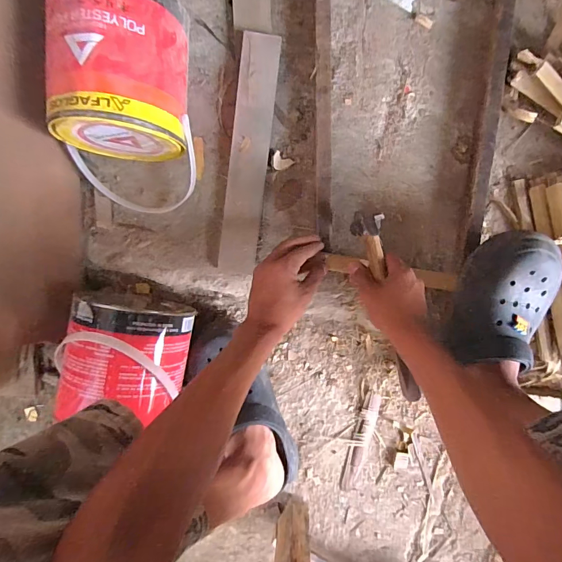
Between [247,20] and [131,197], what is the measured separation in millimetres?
297

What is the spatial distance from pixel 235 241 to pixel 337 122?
0.749 ft

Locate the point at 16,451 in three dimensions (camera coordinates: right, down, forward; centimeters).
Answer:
(-20.5, 13.4, 30.2)

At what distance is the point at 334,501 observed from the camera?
606 millimetres

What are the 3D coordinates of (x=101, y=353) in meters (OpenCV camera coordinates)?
(-0.212, 0.088, 0.461)

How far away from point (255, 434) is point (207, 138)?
42.2cm

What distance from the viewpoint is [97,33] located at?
416mm

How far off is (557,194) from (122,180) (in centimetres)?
62.4

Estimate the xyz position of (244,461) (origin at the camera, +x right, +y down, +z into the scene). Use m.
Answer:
(-0.045, 0.230, 0.471)

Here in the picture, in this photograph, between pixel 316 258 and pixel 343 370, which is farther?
pixel 343 370

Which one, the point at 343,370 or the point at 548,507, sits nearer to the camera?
the point at 548,507

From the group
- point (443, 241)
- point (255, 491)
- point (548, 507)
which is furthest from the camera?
point (443, 241)

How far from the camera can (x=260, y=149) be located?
554 mm

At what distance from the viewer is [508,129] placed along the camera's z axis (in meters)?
0.55

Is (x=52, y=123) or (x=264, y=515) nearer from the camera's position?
(x=52, y=123)

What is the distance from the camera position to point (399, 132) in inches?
22.08

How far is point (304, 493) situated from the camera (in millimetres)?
604

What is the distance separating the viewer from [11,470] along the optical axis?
11.51 inches

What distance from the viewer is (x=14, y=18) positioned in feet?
1.54

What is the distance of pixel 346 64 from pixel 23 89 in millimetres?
417

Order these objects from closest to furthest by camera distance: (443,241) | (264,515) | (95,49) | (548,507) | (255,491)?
(548,507)
(95,49)
(255,491)
(443,241)
(264,515)

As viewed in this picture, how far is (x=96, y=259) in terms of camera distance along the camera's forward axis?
1.847 feet

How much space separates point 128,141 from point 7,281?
24.0 cm
